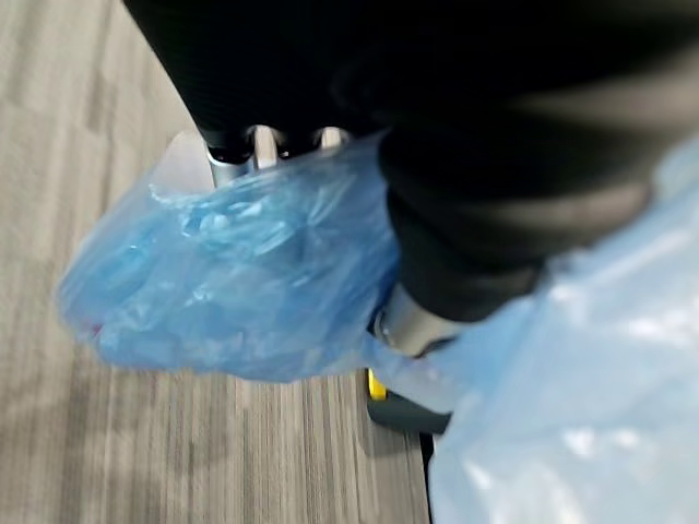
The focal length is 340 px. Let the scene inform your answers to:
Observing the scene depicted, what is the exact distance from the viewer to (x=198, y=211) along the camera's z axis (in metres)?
0.10

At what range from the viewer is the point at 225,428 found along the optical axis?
1.969ft

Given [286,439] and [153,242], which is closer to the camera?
[153,242]

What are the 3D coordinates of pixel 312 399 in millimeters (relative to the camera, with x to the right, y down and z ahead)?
(-97, 257, 749)

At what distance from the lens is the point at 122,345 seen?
112mm

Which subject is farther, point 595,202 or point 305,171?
point 305,171

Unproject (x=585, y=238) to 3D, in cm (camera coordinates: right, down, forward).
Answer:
(4.3, -0.8, 6.4)

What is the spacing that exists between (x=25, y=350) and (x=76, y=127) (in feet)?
1.08

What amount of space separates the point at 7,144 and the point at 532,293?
657 mm

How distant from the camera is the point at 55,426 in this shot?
0.44m

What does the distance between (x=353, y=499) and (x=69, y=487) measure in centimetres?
55.4

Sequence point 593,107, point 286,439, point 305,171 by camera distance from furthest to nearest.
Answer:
point 286,439 > point 305,171 > point 593,107

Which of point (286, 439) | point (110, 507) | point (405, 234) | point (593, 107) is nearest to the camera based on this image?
point (593, 107)

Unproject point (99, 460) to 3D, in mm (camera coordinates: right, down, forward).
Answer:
(-353, 246, 471)

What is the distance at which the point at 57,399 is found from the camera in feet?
1.47

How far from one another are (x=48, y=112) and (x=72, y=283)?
1.875ft

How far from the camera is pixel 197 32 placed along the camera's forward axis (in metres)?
0.06

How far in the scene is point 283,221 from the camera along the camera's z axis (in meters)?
0.10

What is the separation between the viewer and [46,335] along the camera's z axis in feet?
1.48

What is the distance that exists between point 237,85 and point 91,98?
65.1 cm

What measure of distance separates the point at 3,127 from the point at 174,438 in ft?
1.64

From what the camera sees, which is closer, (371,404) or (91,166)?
(91,166)

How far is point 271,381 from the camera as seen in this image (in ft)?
0.43
